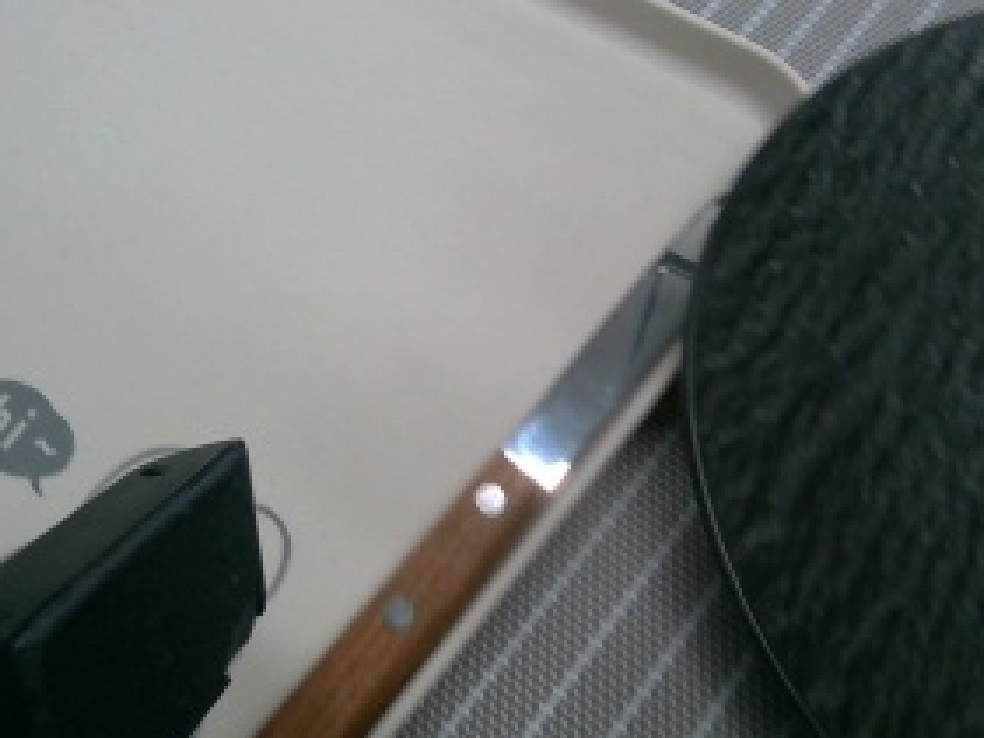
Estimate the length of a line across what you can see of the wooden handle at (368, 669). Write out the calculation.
True size: about 1.5 cm
Opposite edges: (337, 643), (396, 693)
Size in the image = sqrt((396 - 337)^2 + (693 - 643)^2) = 77 px
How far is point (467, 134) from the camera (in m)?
0.199
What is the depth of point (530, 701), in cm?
14.7
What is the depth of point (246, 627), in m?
0.087
